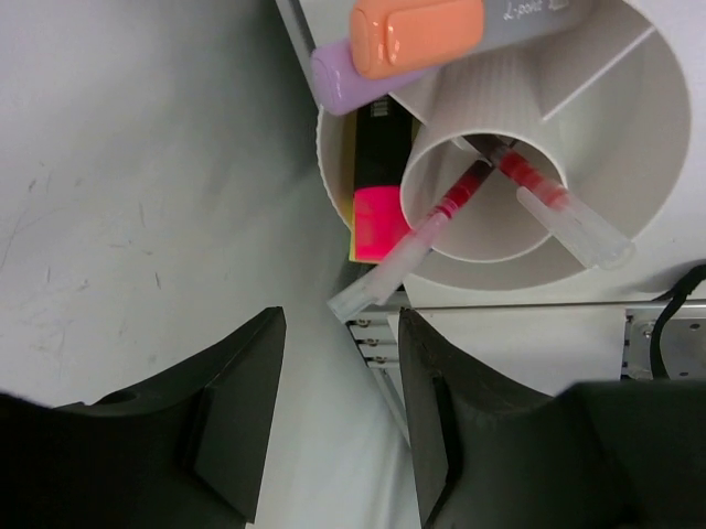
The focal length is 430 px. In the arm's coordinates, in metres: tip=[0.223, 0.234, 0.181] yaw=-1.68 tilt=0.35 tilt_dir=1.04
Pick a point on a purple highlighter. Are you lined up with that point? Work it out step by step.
Purple highlighter: at (344, 90)
Going straight down, the gripper lands at: (389, 209)
Offset right in the image ≈ -0.013 m
Offset up in the image ≈ 0.060 m
Image right, in the arm's axes = (cos(yaw), sin(yaw)) = (cos(-1.68), sin(-1.68)) = (-0.109, -0.994)
Image up, in the arm's axes = (-sin(yaw), cos(yaw)) = (0.994, -0.109)
Move = offset right * image right + offset up * image up = -0.013 * (-0.109, -0.994) + 0.060 * (0.994, -0.109) = (0.061, 0.006) m
New position = tip + move = (0.223, 0.234) + (0.061, 0.006) = (0.284, 0.240) m
Distance to move = sqrt(0.061^2 + 0.006^2) = 0.061 m
Lined up (within 0.02 m)? 0.061 >= 0.02, so no
